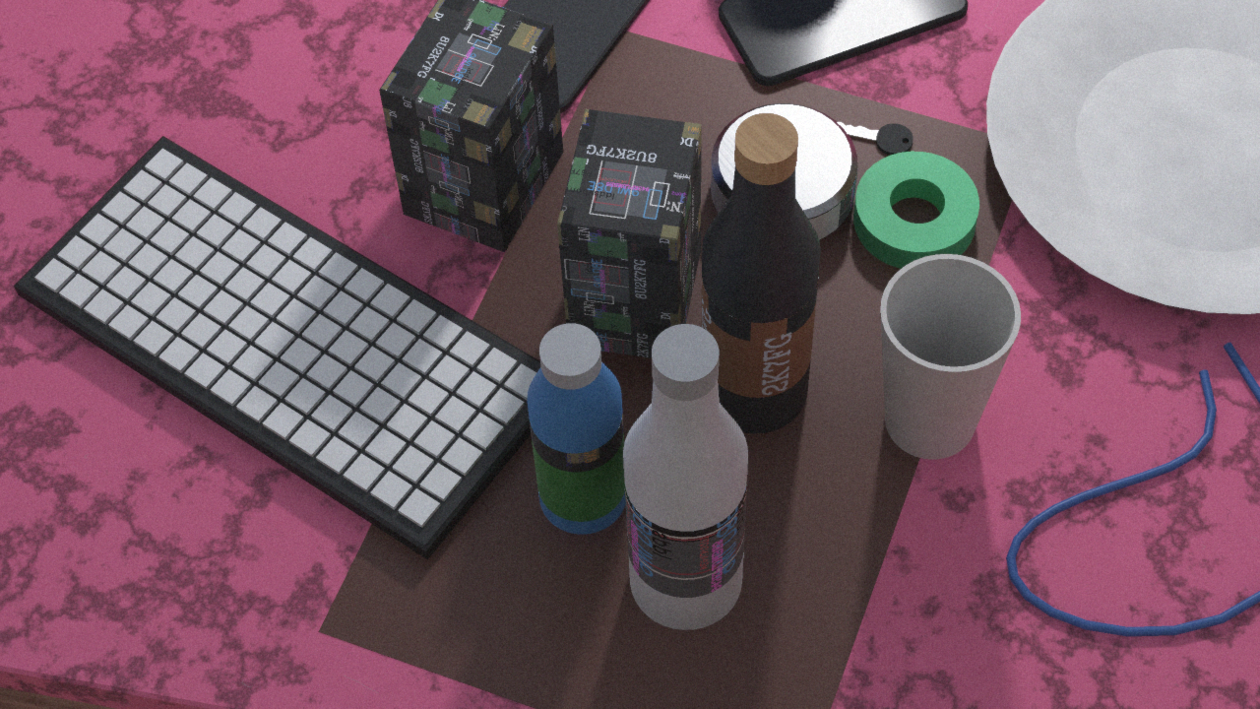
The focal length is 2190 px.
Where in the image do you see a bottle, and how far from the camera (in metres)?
[577, 432], 1.090 metres

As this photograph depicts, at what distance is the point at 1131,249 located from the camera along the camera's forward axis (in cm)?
125.9

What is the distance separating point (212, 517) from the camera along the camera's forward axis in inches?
46.99

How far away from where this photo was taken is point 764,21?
135.5cm

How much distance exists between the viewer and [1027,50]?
132.3cm

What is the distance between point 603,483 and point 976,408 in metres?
0.201

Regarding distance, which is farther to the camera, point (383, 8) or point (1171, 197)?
point (383, 8)

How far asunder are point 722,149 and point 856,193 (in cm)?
8.2

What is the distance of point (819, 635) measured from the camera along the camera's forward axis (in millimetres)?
1148

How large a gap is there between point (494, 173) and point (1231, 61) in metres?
0.466

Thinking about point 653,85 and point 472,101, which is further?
point 653,85

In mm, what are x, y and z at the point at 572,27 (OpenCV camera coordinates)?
(-36, -203, 1356)

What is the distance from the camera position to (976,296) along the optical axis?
1.152 metres

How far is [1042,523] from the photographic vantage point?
1180mm

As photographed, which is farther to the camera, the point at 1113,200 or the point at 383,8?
the point at 383,8

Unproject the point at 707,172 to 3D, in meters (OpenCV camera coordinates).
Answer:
(0.046, -0.108, 1.306)

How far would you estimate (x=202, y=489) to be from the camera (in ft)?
3.946

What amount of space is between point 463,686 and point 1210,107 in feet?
1.871
